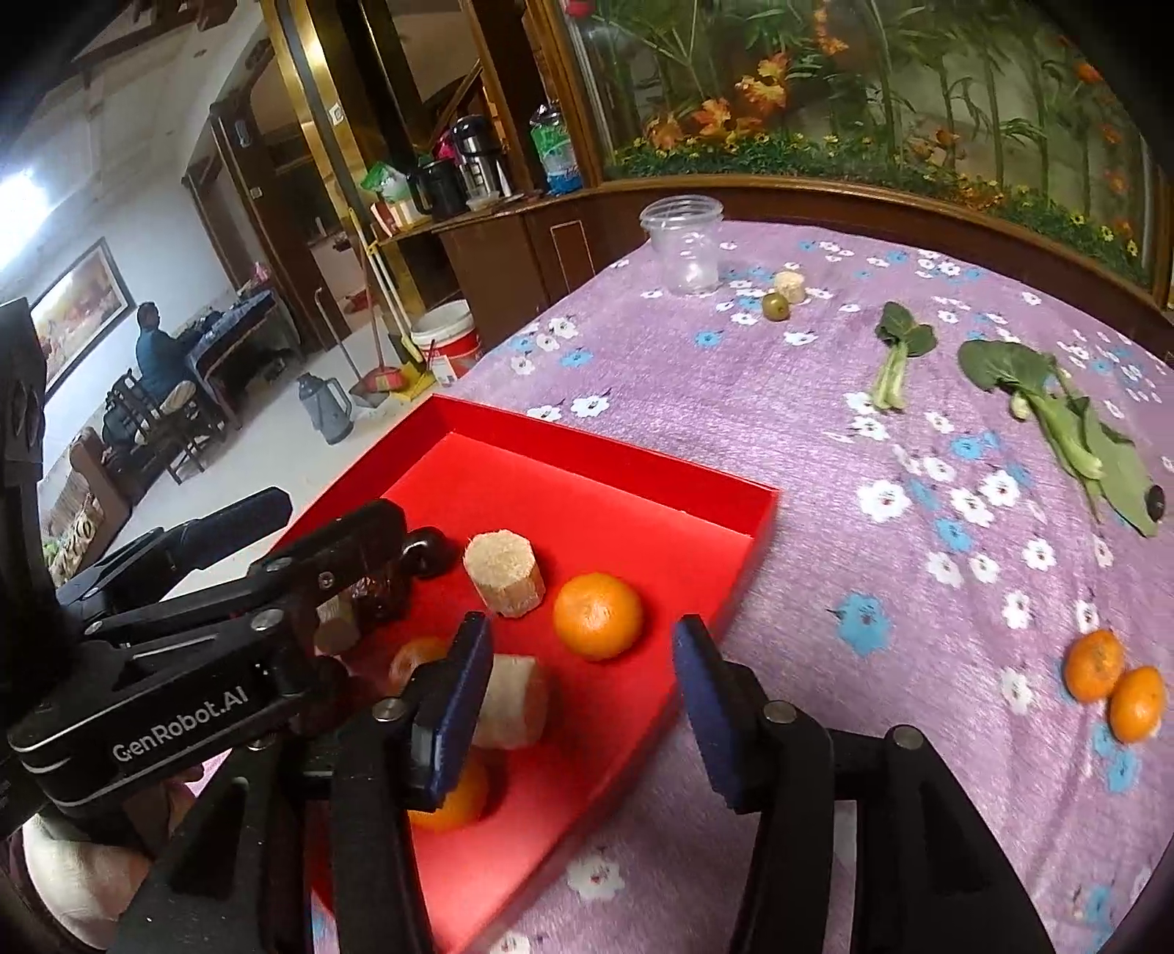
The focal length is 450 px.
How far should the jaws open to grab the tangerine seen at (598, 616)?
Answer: 4 centimeters
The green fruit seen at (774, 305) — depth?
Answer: 31 centimeters
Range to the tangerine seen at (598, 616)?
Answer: 16 centimeters
